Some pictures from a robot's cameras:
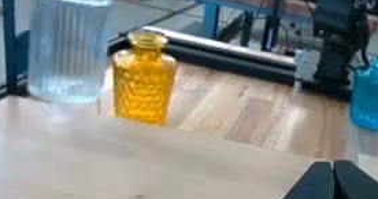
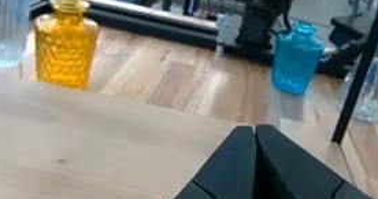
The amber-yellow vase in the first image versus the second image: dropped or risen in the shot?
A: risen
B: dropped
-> B: dropped
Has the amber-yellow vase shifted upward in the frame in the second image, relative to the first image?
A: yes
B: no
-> A: yes
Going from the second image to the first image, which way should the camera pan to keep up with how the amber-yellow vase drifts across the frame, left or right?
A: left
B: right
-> B: right
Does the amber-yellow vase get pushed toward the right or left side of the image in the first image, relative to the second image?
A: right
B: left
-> A: right
